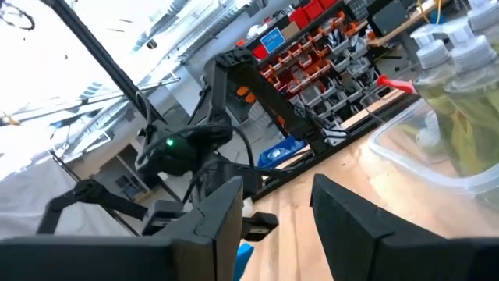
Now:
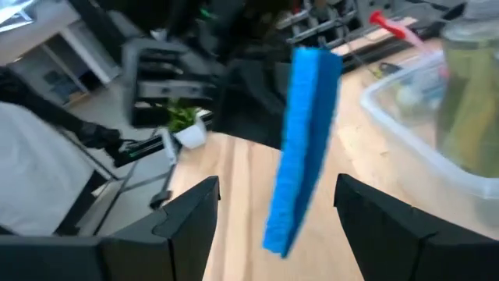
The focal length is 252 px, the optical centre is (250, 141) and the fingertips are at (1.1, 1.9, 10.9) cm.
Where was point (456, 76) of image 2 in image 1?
[438, 111]
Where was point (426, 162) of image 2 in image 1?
[425, 181]
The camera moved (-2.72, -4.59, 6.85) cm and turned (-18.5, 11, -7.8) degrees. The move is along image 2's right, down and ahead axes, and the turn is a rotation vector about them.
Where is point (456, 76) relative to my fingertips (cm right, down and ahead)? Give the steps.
In image 1: (438, 111)
Lens distortion: small
Without the rotation = (438, 111) rotated by (18.5, -11, 7.8) degrees = (389, 54)
Parallax in x = 389 - 456 = -67 px
Pixels from centre = 389 - 250 = 139 px
Depth = (focal length * move right - pixels from centre * move ahead) / parallax = (252 * (-2.72) - 139 * 6.85) / (-67) = (-685.44 - 952.15) / (-67) = -1637.59 / (-67) = 24.4 cm
Right of the camera: about 20.2 cm
Down from the camera: about -6.4 cm
Offset = (right, down, depth) - fingertips = (20.2, -6.4, 24.4) - (1.1, 1.9, 10.9) = (19.1, -8.3, 13.5) cm
Would closing now pinch that exact spot? no
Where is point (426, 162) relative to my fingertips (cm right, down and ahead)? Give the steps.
In image 1: (425, 181)
Lens distortion: small
Without the rotation = (425, 181) rotated by (18.5, -11, 7.8) degrees = (359, 117)
Parallax in x = 359 - 426 = -67 px
Pixels from centre = 359 - 250 = 109 px
Depth = (focal length * move right - pixels from centre * move ahead) / parallax = (252 * (-2.72) - 109 * 6.85) / (-67) = (-685.44 - 746.65) / (-67) = -1432.09 / (-67) = 21.4 cm
Right of the camera = (x - centre x) * depth / focal length = (426 - 250) * 21.4 / 252 = 14.9 cm
Down from the camera = (y - centre y) * depth / focal length = (162 - 141) * 21.4 / 252 = 1.8 cm
Offset = (right, down, depth) - fingertips = (14.9, 1.8, 21.4) - (1.1, 1.9, 10.9) = (13.8, -0.1, 10.5) cm
Would closing now pinch that exact spot? no
